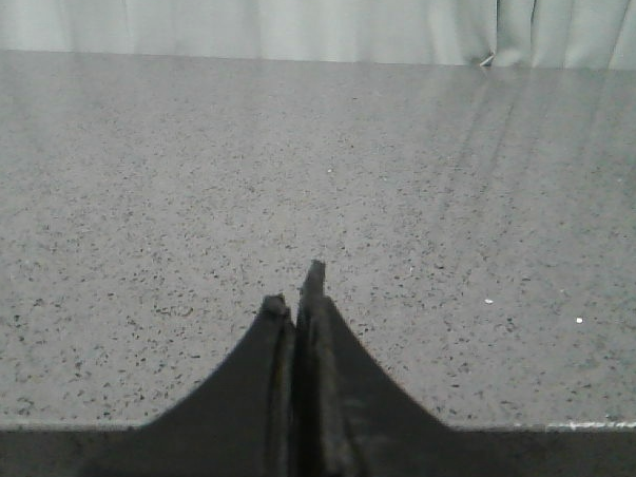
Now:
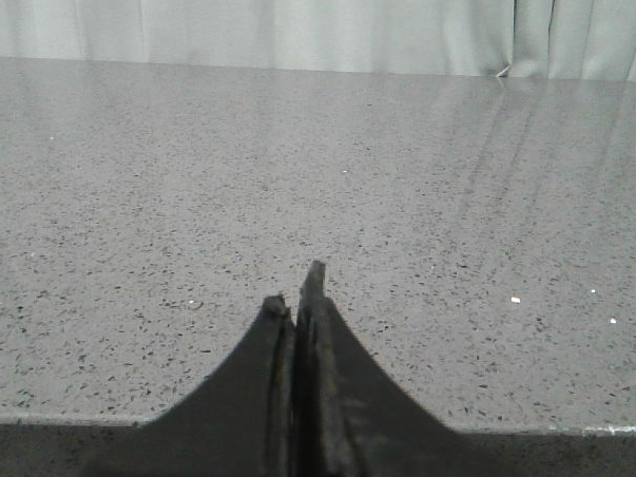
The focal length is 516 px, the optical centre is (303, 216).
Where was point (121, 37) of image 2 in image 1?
[106, 28]
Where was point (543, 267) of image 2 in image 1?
[516, 267]
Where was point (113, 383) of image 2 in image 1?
[108, 390]
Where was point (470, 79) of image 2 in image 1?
[454, 69]
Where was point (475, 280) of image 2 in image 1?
[451, 281]
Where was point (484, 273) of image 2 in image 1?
[460, 274]
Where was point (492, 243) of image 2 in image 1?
[468, 243]
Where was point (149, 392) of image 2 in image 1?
[142, 397]
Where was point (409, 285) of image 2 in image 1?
[389, 287]
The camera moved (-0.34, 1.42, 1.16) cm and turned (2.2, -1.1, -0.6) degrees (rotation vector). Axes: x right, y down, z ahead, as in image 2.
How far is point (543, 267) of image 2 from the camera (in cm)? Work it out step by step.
Same point in image 1: (516, 267)
Lens distortion: small
Without the rotation = (516, 267) rotated by (-2.2, 1.1, 0.6) degrees = (528, 290)
Parallax in y = 290 - 267 = 23 px
Pixels from centre = 290 - 216 = 74 px
Depth = (focal length * move down - pixels from centre * move ahead) / parallax = (516 * 1.42 - 74 * 1.16) / 23 = (732.72 - 85.84) / 23 = 646.88 / 23 = 28.1 cm
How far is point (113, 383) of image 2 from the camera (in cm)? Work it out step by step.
Same point in image 1: (108, 390)
Lens distortion: small
Without the rotation = (108, 390) rotated by (-2.2, 1.1, 0.6) degrees = (115, 409)
Parallax in y = 409 - 383 = 26 px
Pixels from centre = 409 - 216 = 193 px
Depth = (focal length * move down - pixels from centre * move ahead) / parallax = (516 * 1.42 - 193 * 1.16) / 26 = (732.72 - 223.88) / 26 = 508.84 / 26 = 19.6 cm
